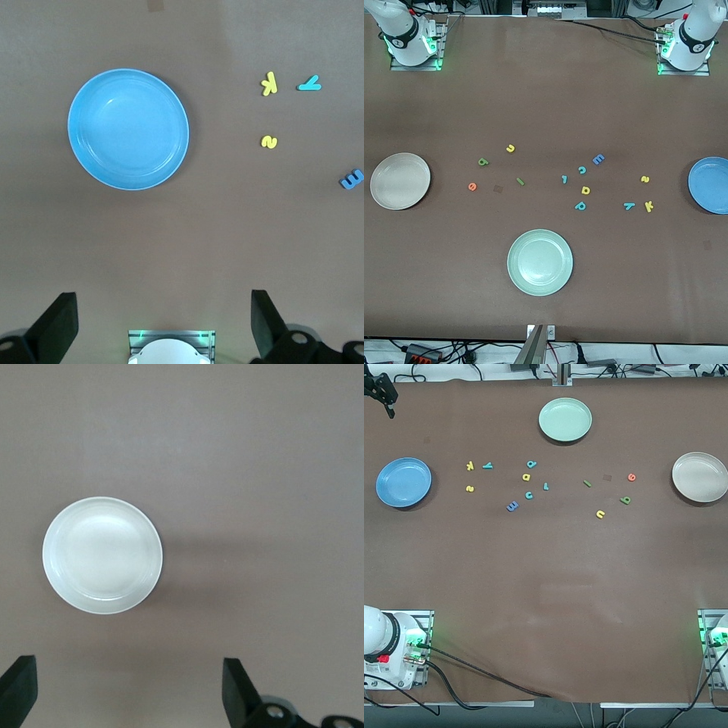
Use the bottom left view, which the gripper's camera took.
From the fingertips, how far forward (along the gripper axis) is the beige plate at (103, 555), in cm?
38.2
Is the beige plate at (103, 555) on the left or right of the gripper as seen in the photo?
left
